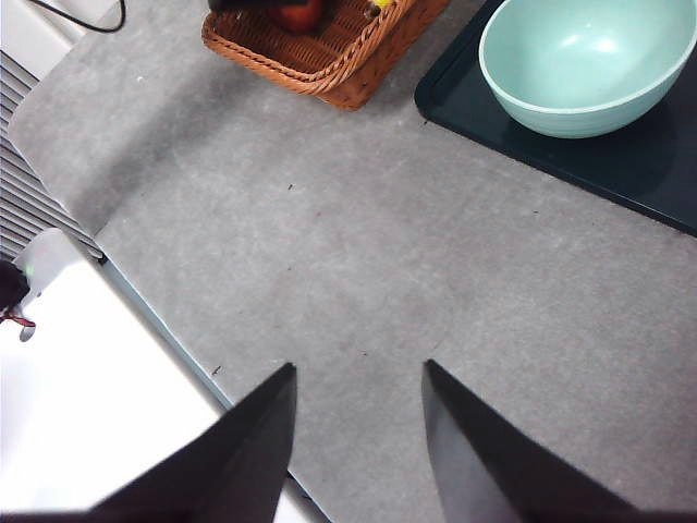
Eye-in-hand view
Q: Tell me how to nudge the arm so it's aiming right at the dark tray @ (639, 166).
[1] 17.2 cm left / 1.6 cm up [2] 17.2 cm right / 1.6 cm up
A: [2] 17.2 cm right / 1.6 cm up
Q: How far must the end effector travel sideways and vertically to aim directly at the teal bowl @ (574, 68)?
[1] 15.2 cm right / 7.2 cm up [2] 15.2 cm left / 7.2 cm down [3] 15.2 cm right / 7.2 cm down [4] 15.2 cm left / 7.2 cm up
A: [1] 15.2 cm right / 7.2 cm up
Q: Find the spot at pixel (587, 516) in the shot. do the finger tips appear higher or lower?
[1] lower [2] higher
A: [2] higher
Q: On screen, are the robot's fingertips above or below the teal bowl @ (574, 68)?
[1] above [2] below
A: [2] below
